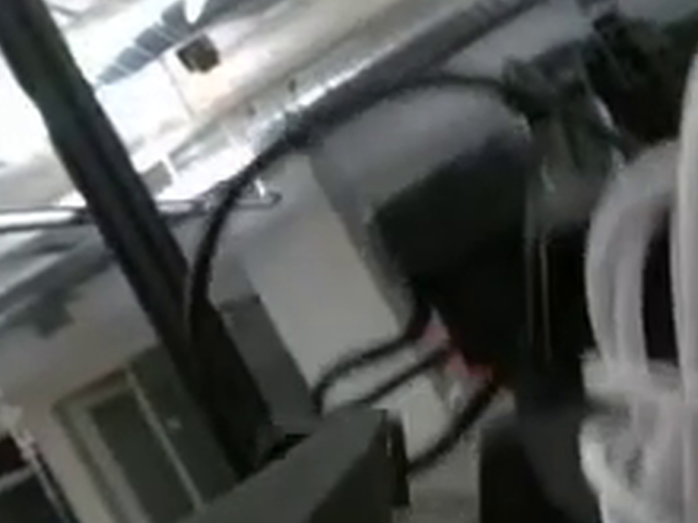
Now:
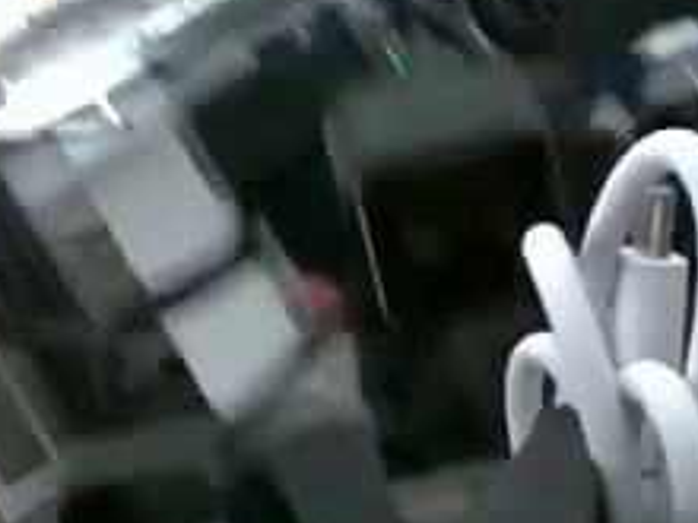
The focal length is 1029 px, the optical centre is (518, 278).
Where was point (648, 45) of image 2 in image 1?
out of view
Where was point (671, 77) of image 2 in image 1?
out of view
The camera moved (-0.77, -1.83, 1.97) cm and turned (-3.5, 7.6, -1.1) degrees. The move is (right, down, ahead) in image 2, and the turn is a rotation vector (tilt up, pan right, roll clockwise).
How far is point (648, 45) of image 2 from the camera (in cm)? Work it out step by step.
Same point in image 1: out of view, so can't triangulate
Depth by eye ≈ 367.0 cm
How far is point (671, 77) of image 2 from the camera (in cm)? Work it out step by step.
Same point in image 1: out of view, so can't triangulate
Depth by eye ≈ 366.2 cm
